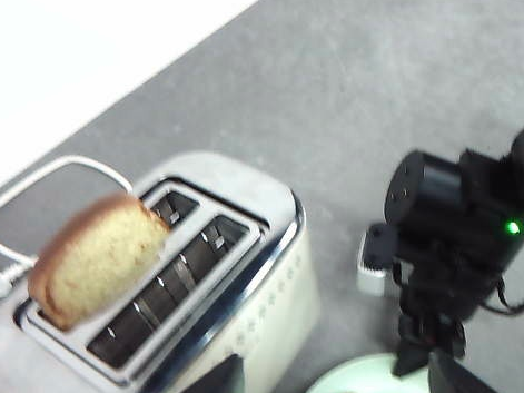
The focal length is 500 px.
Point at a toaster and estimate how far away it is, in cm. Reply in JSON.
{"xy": [229, 288], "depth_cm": 36.9}
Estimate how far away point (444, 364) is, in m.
0.110
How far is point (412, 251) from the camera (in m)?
0.391
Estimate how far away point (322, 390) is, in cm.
50.2
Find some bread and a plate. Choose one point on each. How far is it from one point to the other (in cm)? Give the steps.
Bread: at (105, 248), depth ≈ 37.2 cm
Plate: at (365, 376), depth ≈ 51.3 cm
Difference across the image ≈ 23.8 cm
Depth difference = 51.3 − 37.2 = 14.1 cm
Total distance = √(difference across the image² + depth difference²) = √(23.8² + 14.1²) = 27.7 cm
